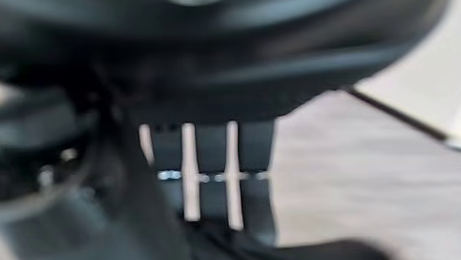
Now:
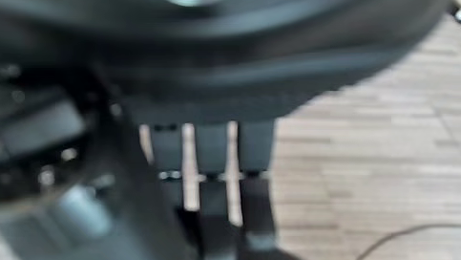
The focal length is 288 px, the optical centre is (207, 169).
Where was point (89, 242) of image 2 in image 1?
on the gripper
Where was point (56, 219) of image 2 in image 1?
on the gripper
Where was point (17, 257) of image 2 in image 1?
on the gripper
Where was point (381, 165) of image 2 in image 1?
out of view
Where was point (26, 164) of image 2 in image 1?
on the gripper
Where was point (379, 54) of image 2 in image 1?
on the gripper
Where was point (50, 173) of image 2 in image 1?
on the gripper
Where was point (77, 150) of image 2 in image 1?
on the gripper
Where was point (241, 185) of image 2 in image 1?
on the gripper
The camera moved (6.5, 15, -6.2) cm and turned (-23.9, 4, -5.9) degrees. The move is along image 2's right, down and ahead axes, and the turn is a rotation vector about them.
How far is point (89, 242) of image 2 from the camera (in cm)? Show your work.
In image 1: it moves with the camera, so can't triangulate
Estimated depth ~ 5.3 cm
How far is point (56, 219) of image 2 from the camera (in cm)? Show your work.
In image 1: it moves with the camera, so can't triangulate
Estimated depth ~ 5.0 cm
